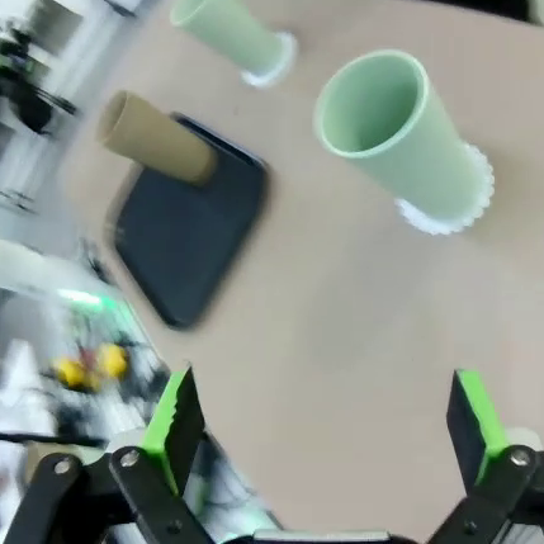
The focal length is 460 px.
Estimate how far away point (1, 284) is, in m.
0.85
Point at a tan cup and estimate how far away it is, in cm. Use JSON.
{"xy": [132, 128], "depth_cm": 54.6}
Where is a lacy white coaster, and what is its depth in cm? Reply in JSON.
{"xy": [426, 223], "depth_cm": 43.6}
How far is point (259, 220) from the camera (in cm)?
57.5
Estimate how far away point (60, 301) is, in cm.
97.3
